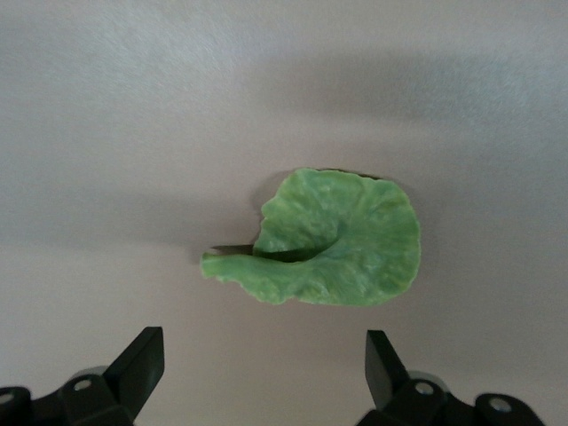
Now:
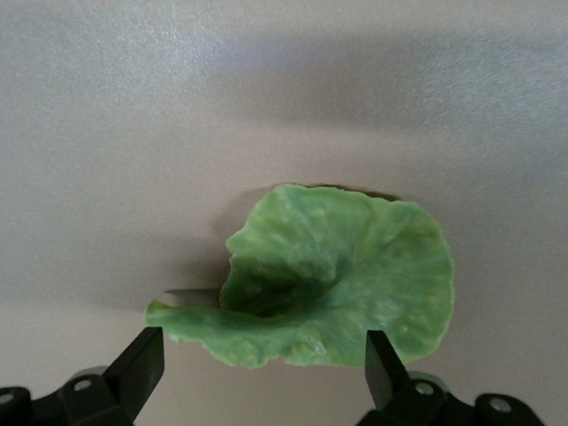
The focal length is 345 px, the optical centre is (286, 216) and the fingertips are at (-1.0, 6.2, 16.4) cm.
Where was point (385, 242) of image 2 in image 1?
[372, 209]
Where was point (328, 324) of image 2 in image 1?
[331, 272]
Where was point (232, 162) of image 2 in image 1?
[267, 152]
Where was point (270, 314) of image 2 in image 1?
[289, 262]
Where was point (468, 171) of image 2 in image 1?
[430, 159]
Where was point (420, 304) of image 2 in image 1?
[397, 257]
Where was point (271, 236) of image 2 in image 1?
[293, 203]
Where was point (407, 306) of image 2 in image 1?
[388, 259]
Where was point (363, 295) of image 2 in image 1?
[356, 251]
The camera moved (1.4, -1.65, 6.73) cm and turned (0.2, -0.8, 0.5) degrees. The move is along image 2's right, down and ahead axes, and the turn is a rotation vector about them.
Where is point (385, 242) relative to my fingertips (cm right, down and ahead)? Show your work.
In image 1: (372, 209)
Lens distortion: small
Corrected for the turn = (372, 209) rotated by (-0.2, 0.8, -0.5) degrees = (377, 209)
Disparity in y = 209 - 242 = -33 px
Pixels from centre = 209 - 216 = -7 px
Depth = (focal length × move down - pixels from centre × move ahead) / disparity = (345 × (-1.65) - (-7) × 6.73) / (-33) = (-569.25 - (-47.11)) / (-33) = -522.14 / (-33) = 15.8 cm
Right of the camera = (x - centre x) × depth / focal length = (385 - 286) × 15.8 / 345 = 4.5 cm
Down from the camera = (y - centre y) × depth / focal length = (242 - 216) × 15.8 / 345 = 1.2 cm
From the fingertips = (right, down, depth) - fingertips = (4.5, 1.2, 15.8) - (-1.0, 6.2, 16.4) = (5.5, -5.0, -0.6) cm
If I closed now, would that point be between the fingertips? no
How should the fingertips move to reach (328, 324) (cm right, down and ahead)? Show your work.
In image 1: (331, 272)
Lens distortion: small
Corrected for the turn = (331, 272) rotated by (-0.2, 0.8, -0.5) degrees = (336, 273)
Disparity in y = 273 - 324 = -51 px
Pixels from centre = 273 - 216 = 57 px
Depth = (focal length × move down - pixels from centre × move ahead) / disparity = (345 × (-1.65) - 57 × 6.73) / (-51) = (-569.25 - 383.61) / (-51) = -952.86 / (-51) = 18.7 cm
Right of the camera = (x - centre x) × depth / focal length = (328 - 286) × 18.7 / 345 = 2.3 cm
Down from the camera = (y - centre y) × depth / focal length = (324 - 216) × 18.7 / 345 = 5.9 cm
From the fingertips = (right, down, depth) - fingertips = (2.3, 5.9, 18.7) - (-1.0, 6.2, 16.4) = (3.3, -0.3, 2.3) cm
If I closed now, would that point be between the fingertips? no
